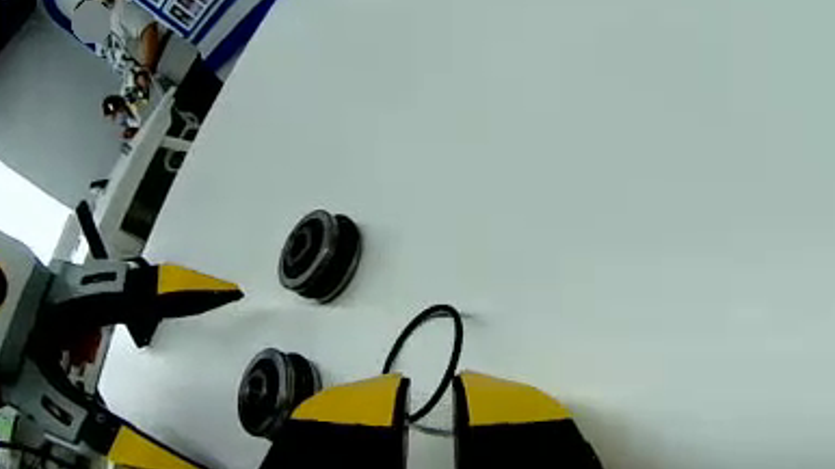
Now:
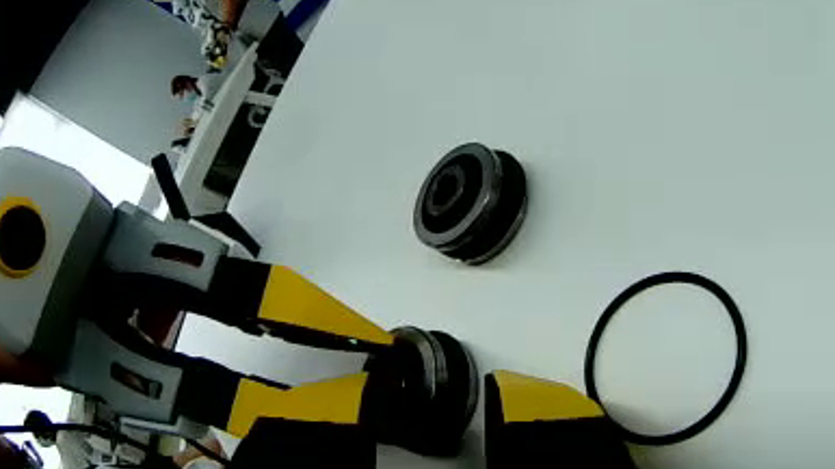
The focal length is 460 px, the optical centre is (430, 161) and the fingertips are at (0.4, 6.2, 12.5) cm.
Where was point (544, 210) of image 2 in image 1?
[377, 258]
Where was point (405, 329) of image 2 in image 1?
[269, 351]
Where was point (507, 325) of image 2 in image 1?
[342, 348]
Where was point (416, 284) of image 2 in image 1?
[282, 317]
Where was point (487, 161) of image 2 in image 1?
[328, 223]
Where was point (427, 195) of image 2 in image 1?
[286, 249]
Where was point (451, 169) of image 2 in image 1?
[302, 230]
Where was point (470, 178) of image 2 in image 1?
[315, 236]
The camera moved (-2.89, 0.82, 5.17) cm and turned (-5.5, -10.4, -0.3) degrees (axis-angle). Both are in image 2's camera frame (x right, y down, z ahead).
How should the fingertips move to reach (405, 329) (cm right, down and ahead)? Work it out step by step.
Same point in image 1: (269, 351)
Lens distortion: too large to triangulate
Estimated depth ≈ 14.6 cm
Right of the camera ≈ -0.8 cm
Down from the camera ≈ 5.6 cm
Offset = (right, down, depth) − fingertips = (-0.8, 5.6, 14.6) − (0.4, 6.2, 12.5) = (-1.2, -0.6, 2.1) cm
Is that point where the fingertips would close? no
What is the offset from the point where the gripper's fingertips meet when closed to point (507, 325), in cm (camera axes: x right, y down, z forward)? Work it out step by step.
Same point in image 1: (342, 348)
Lens distortion: too large to triangulate
Estimated depth ≈ 13.8 cm
Right of the camera ≈ 2.4 cm
Down from the camera ≈ 5.2 cm
Offset = (right, down, depth) − fingertips = (2.4, 5.2, 13.8) − (0.4, 6.2, 12.5) = (2.0, -1.0, 1.3) cm
Is that point where the fingertips would close? maybe
